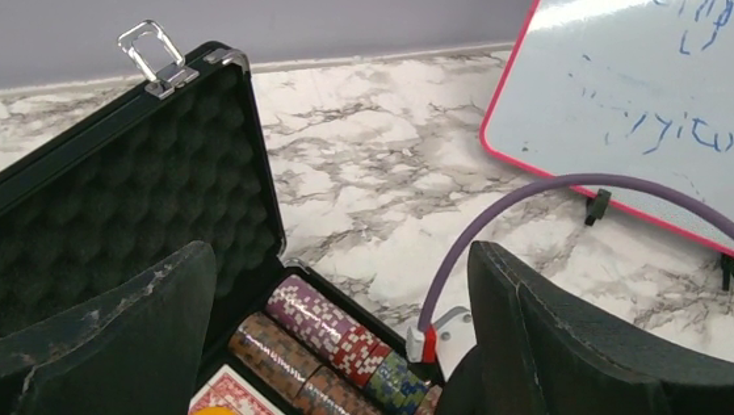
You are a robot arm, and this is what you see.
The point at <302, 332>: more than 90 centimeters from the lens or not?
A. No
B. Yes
A
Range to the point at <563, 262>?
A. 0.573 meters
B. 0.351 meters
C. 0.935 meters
A
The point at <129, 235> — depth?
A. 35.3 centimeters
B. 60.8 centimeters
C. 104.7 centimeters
A
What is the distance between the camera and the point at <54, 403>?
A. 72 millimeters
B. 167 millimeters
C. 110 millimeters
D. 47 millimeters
A
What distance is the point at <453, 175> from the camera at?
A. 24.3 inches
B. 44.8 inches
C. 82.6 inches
A
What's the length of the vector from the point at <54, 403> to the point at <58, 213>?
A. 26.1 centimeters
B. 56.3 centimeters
A
